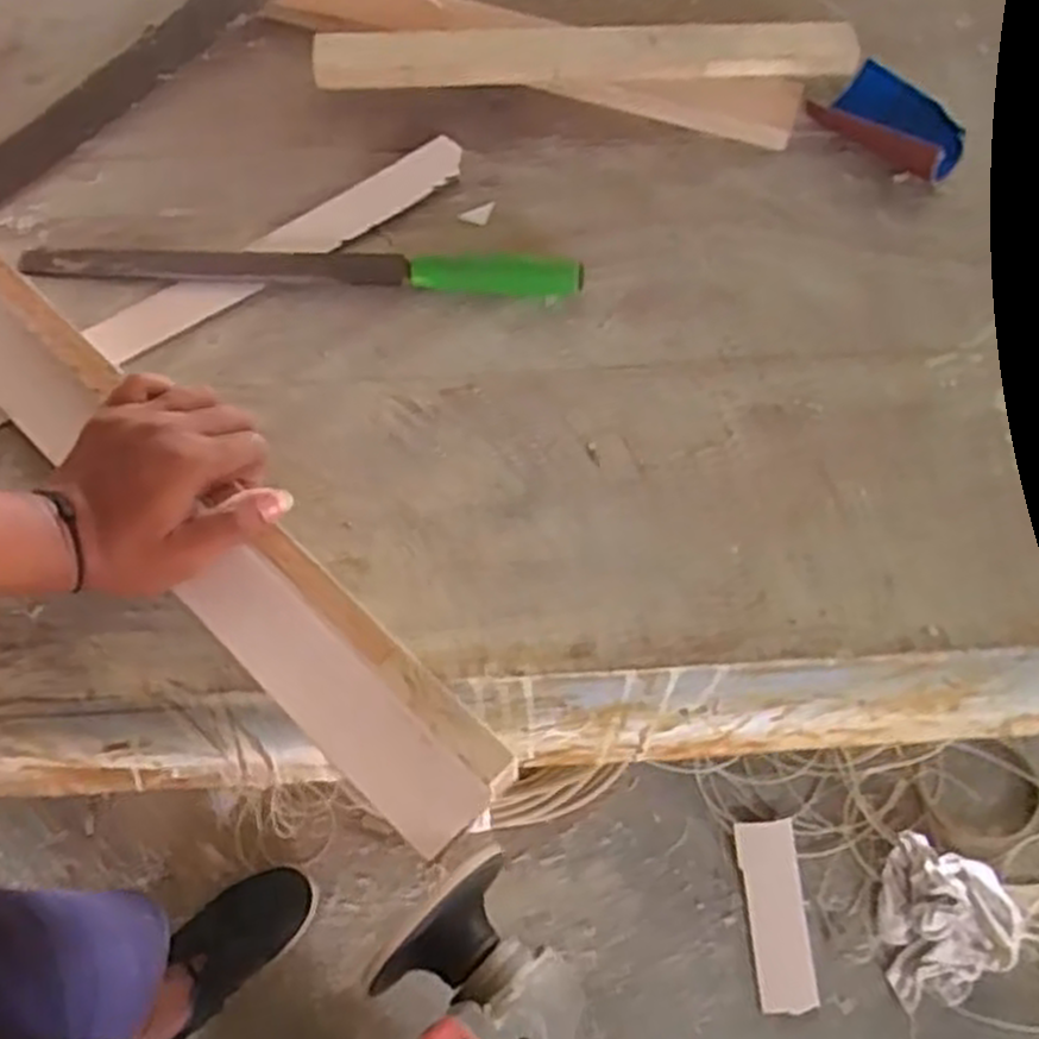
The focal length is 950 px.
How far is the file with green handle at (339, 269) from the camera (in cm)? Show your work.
Opposite edges: (21, 269), (583, 276)
Real size ≈ 36.8 cm
Apparent size = sqrt((583 - 21)^2 + (276 - 269)^2) = 562 px
Depth = focal length * real size / apparent size = 950 * 36.8 / 562 = 62.2 cm
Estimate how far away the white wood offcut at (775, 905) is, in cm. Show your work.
Opposite edges: (762, 822), (792, 1015)
Real size ≈ 25.1 cm
Apparent size = sqrt((792 - 762)^2 + (1015 - 822)^2) = 195 px
Depth = focal length * real size / apparent size = 950 * 25.1 / 195 = 122.3 cm
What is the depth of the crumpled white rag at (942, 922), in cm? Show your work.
Opposite edges: (909, 830), (910, 1014)
Real size ≈ 23.1 cm
Apparent size = sqrt((910 - 909)^2 + (1014 - 830)^2) = 184 px
Depth = focal length * real size / apparent size = 950 * 23.1 / 184 = 119.3 cm
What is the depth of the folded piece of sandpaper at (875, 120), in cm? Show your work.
Opposite edges: (810, 101), (939, 181)
Real size ≈ 11.0 cm
Apparent size = sqrt((939 - 810)^2 + (181 - 101)^2) = 152 px
Depth = focal length * real size / apparent size = 950 * 11.0 / 152 = 68.8 cm
